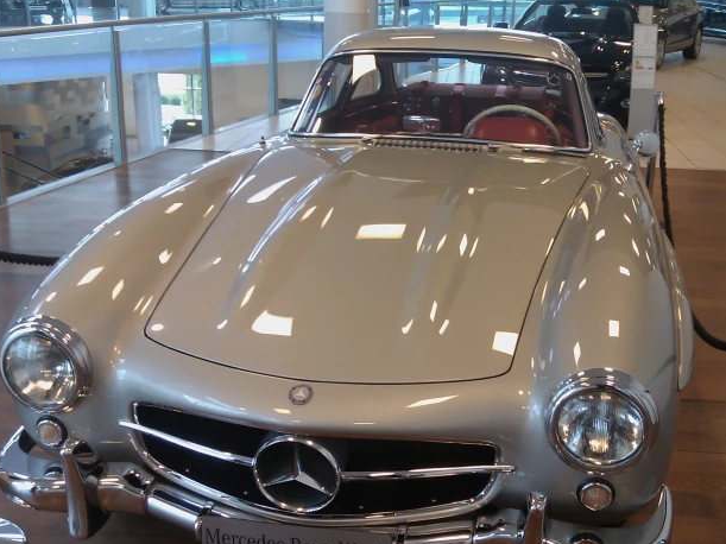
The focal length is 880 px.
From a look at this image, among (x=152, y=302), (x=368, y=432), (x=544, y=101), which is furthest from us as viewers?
(x=544, y=101)

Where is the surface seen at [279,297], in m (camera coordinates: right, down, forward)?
(-0.22, 0.07, 2.34)

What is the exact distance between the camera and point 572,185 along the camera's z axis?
2952 mm

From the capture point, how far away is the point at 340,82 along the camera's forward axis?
12.3ft

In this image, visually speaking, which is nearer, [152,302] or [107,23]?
[152,302]

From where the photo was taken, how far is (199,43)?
30.8 feet

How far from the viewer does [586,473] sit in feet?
6.43

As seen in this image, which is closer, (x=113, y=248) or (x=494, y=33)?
(x=113, y=248)

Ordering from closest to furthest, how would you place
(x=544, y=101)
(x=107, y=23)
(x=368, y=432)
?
(x=368, y=432), (x=544, y=101), (x=107, y=23)

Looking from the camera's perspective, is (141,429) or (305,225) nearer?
(141,429)

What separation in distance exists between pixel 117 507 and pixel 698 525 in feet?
5.70

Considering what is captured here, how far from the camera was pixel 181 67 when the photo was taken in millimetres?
9777

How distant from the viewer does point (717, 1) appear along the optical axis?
20.6m

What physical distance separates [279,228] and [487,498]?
3.46 ft

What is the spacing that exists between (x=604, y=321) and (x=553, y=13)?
1054 centimetres

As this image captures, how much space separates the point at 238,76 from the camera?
34.8 feet

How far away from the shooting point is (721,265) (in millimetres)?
5160

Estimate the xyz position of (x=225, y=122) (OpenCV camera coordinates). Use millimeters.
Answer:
(-1544, -1673, 9974)

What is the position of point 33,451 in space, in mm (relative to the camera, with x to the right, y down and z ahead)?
(-988, 541, 2677)

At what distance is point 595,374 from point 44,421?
4.46 ft

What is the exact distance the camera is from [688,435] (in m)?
3.21

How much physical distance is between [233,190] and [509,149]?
1066 millimetres

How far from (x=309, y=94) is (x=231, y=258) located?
138cm
